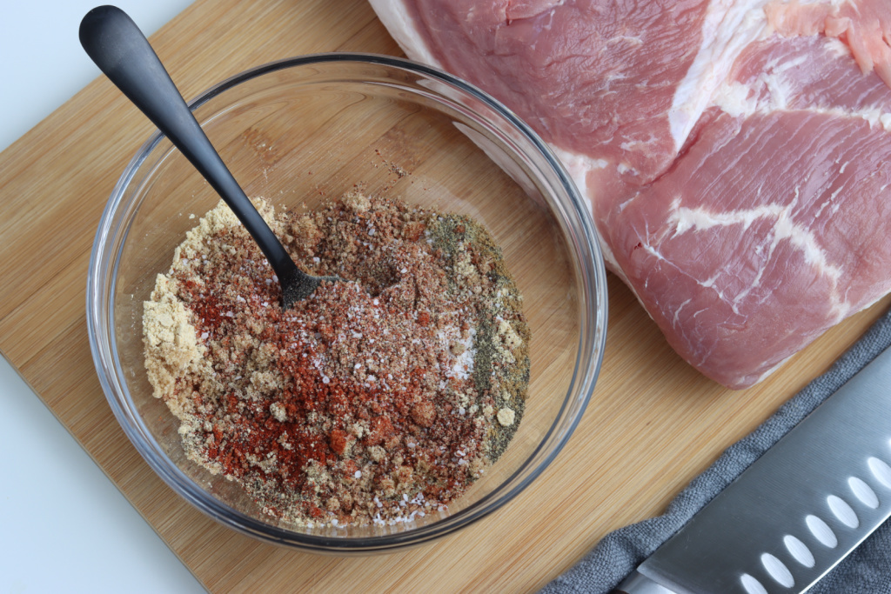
* **the bowl rim breadth:** 17.6 centimeters
* **the spice mixture width across:** 13.3 centimeters
* **estimated width of the glass bowl at 318,163:** 18.3 centimeters
